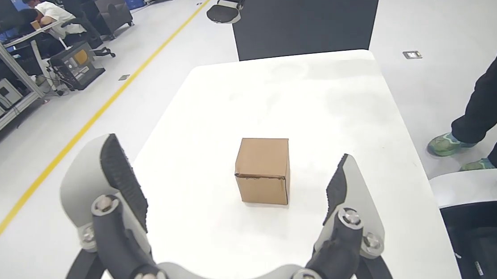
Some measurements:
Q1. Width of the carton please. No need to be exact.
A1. 83 mm

